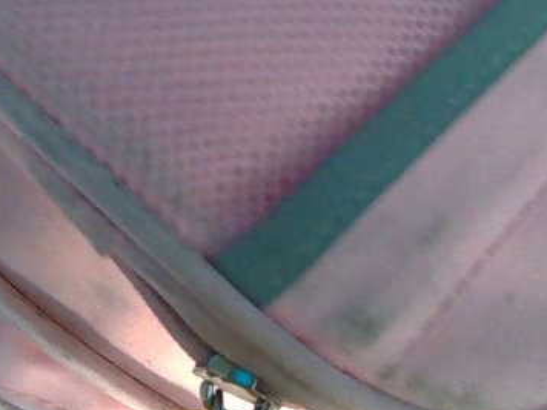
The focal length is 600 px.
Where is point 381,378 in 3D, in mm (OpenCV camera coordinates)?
(14, 22, 77)

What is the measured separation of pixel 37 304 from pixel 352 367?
0.054m

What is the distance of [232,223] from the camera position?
7.5cm

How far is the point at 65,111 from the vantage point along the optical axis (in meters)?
0.070

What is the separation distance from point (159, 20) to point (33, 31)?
1.6 cm

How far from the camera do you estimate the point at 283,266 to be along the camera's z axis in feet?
0.246

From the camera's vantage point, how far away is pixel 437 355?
0.080m

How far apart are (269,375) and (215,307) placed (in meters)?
0.013

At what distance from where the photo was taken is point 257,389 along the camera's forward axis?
0.079 metres

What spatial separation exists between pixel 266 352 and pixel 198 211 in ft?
0.063

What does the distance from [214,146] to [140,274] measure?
0.061 feet

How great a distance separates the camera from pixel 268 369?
0.077 metres

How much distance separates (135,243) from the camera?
0.073m

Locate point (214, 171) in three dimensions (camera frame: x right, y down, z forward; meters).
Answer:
(-0.008, -0.004, 0.075)

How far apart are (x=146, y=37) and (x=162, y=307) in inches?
1.37

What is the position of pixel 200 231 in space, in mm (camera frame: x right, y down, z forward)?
(-9, 3, 73)

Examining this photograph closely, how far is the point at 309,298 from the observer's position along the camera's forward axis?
7.5 centimetres

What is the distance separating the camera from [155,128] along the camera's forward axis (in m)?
0.073
